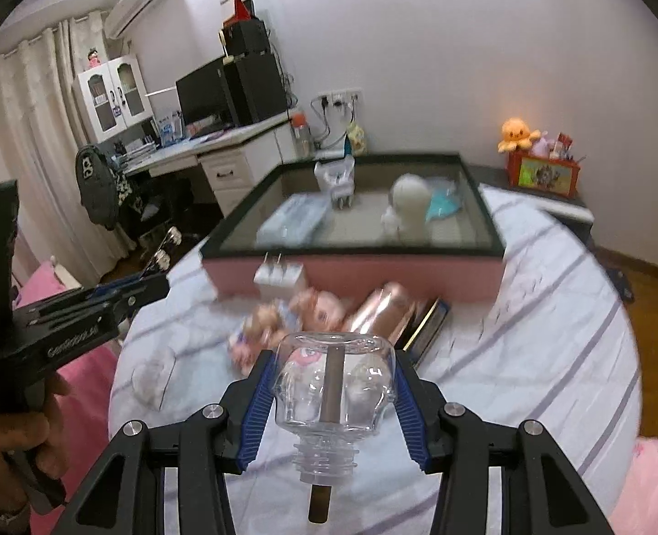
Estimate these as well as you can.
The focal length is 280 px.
Q: Who is nearer to the camera, point (293, 523) or point (165, 307)?
A: Point (293, 523).
Q: Who is nearer to the camera, point (231, 126) or the rose-gold metal bottle @ (382, 310)?
A: The rose-gold metal bottle @ (382, 310).
Q: Who is nearer to the camera, point (132, 262) or the white plug adapter @ (278, 277)?
A: The white plug adapter @ (278, 277).
Q: Who is nearer to the camera, point (324, 458) or point (334, 245)?
A: Point (324, 458).
Q: How far into the scene is point (265, 157), counting from the camera? Use m.
A: Around 1.239 m.
Q: I'd like to know the distance between the white plug adapter @ (278, 277) and the rose-gold metal bottle @ (382, 310). Use m.
A: Around 0.087 m.
